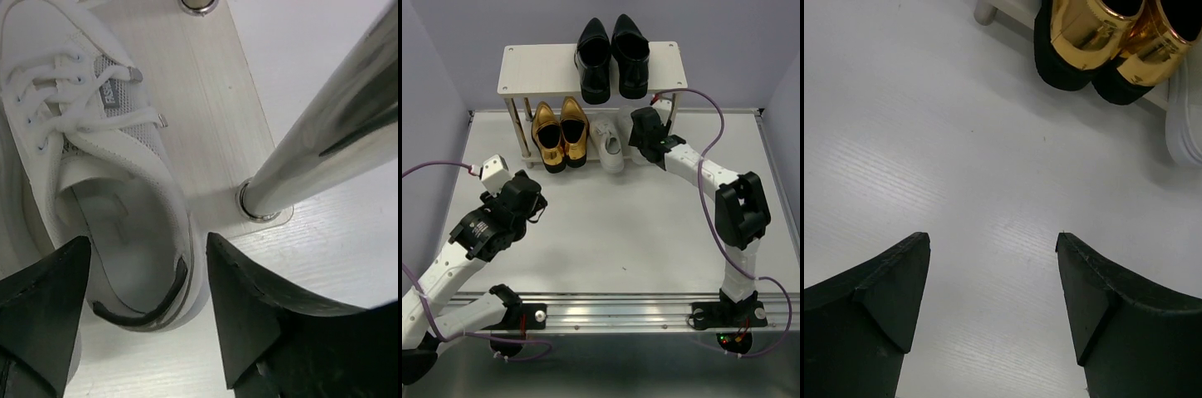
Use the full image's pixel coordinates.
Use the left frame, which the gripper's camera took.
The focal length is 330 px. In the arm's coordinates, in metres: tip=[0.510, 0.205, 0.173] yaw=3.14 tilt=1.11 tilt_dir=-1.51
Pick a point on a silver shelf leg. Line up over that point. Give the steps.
Silver shelf leg: at (332, 108)
Spot straight below the gripper: (176, 259)
Error right in the picture ≈ 0.057 m
Error up in the picture ≈ 0.023 m
Picture right, in the arm's axes = (cos(yaw), sin(yaw)) = (cos(3.14), sin(3.14)) = (-1.000, 0.002)
Picture up, in the arm's axes = (-sin(yaw), cos(yaw)) = (-0.002, -1.000)
Move = error right · picture right + error up · picture up = 0.057 · (-1.000, 0.002) + 0.023 · (-0.002, -1.000) = (-0.057, -0.023) m
Goal = tip + move = (0.510, 0.205) + (-0.057, -0.023) = (0.453, 0.182) m
Distance to move = √((-0.057)² + (-0.023)²) = 0.061 m
Lined up already (within 0.02 m)? 0.061 ≥ 0.02, so no
